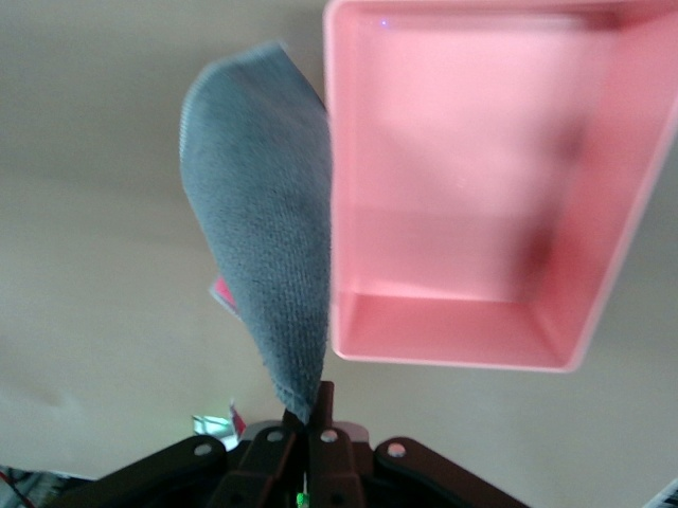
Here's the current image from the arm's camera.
What is the depth value of the surface at (521, 460)? Don't use digits.
twenty-five inches
Seen from the camera, which is farther off, the surface at (339, 59) or the surface at (300, 144)?
the surface at (339, 59)
How big is the depth gap between the surface at (357, 285) and the surface at (636, 182)? Don't use digits.
seven inches
Taking depth into account, what's the distance between the surface at (521, 460) and the surface at (339, 59)? Don't use digits.
twenty-six inches
Determine whether the surface at (34, 418) is positioned at a distance of less than 40 inches from the camera.
yes
Work out how far the surface at (56, 58) is from the camera's viewpoint. Don't use digits.
sixteen inches
